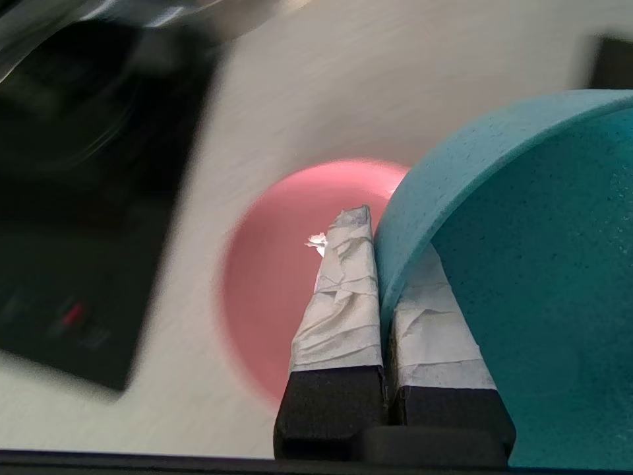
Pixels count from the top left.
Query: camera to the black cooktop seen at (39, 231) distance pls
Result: 374 millimeters.
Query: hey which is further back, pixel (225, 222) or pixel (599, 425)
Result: Pixel (225, 222).
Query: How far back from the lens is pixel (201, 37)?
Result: 370 millimeters.
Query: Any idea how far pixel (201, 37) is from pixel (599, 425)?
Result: 384 millimeters.
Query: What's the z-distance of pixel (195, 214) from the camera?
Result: 364 millimeters.
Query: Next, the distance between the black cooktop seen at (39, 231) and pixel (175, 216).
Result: 120 millimeters.
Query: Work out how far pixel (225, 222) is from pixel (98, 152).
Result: 127 millimeters.
